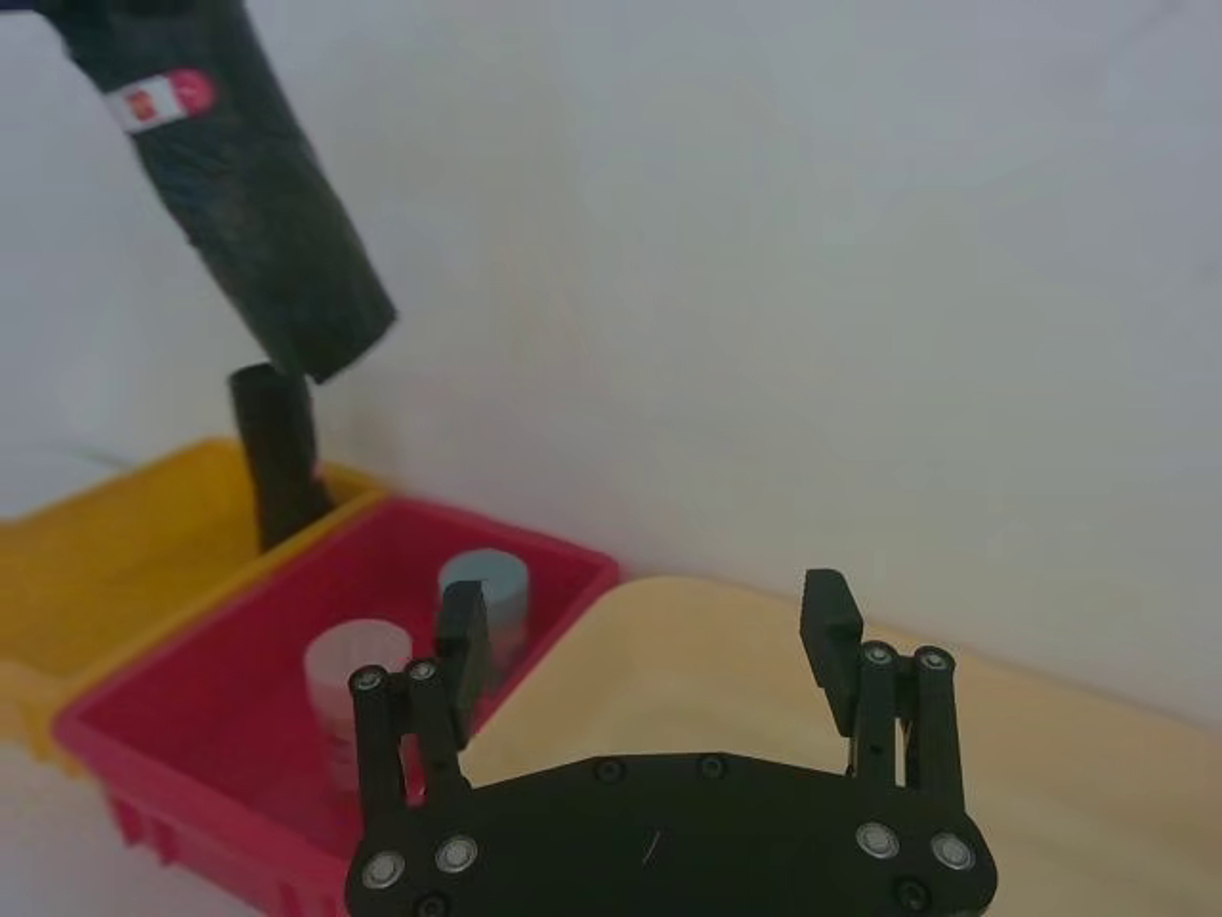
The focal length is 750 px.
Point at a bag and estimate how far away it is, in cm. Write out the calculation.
Position in the image: (258, 222)
Endpoints: (167, 206), (298, 124)
Size in pixels = √((298 - 167)² + (206 - 124)²) = 155 px
Actual size ≈ 4.4 cm
Depth = focal length · actual size / size in pixels = 750 · 4.4 / 155 = 21.3 cm
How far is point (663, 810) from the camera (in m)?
0.107
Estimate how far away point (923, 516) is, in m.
0.372
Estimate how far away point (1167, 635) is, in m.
0.336
